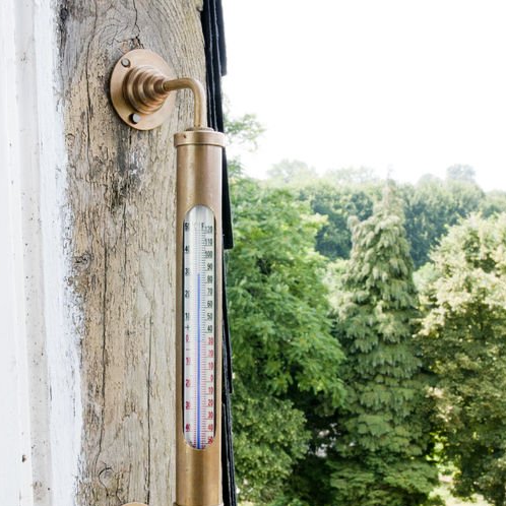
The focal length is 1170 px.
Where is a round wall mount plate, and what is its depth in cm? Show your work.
Location: (122, 95)
Edges: (134, 50), (143, 129)
Apparent size = sqrt((143 - 134)^2 + (129 - 50)^2) = 80 px
Physical size: about 5.5 cm
Distance = focal length * physical size / apparent size = 1170 * 5.5 / 80 = 80.4 cm
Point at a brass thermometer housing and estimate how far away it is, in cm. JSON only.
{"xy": [194, 192], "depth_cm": 73.8}
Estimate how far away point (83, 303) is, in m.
0.778
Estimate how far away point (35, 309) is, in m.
0.748
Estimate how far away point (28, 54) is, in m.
0.745
